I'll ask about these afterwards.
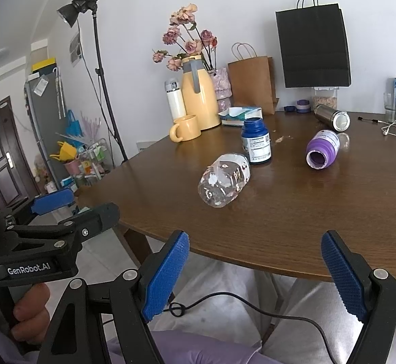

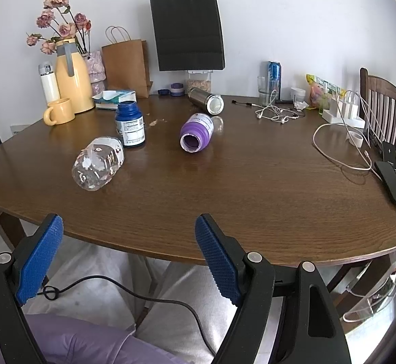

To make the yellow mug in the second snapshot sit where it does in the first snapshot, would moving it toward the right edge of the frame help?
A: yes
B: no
A: yes

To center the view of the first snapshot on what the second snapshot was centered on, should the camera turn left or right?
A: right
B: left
A: right

